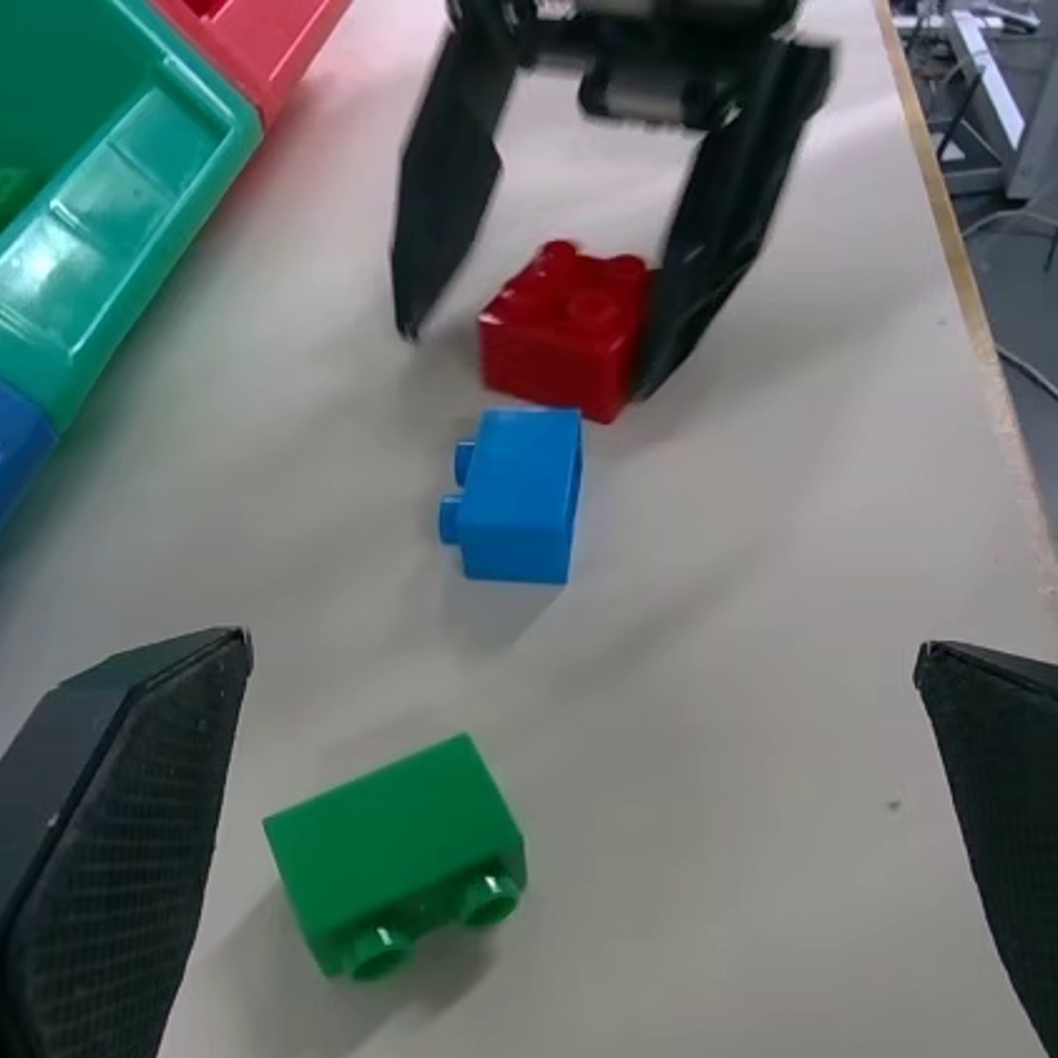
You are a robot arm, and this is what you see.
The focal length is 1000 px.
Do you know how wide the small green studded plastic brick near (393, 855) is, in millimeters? 31mm
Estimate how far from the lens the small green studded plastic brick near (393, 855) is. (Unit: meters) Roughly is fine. 0.13m
